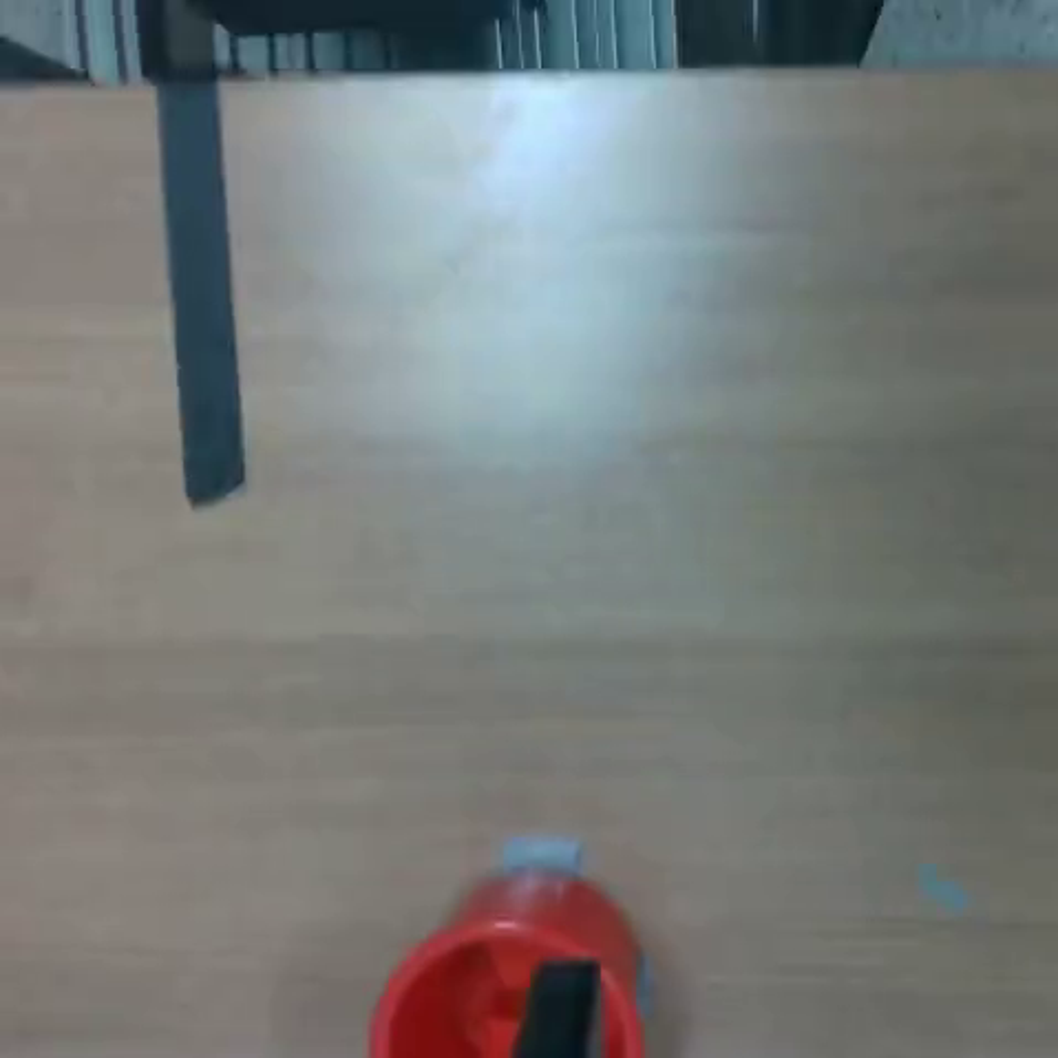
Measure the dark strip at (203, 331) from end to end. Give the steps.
True span ≈ 15.6 cm
Edges: (186, 85), (216, 499)
Span in pixels = √((216 - 186)² + (499 - 85)²) = 415 px
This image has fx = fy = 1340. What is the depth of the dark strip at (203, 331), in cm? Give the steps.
Depth = focal length × true span / span in pixels = 1340 × 15.6 / 415 = 50.4 cm
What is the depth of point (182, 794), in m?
0.54
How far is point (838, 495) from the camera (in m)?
0.52
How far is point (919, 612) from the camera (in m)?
0.53
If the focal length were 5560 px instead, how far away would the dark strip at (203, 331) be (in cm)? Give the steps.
Depth = focal length × true span / span in pixels = 5560 × 15.6 / 415 = 209.0 cm
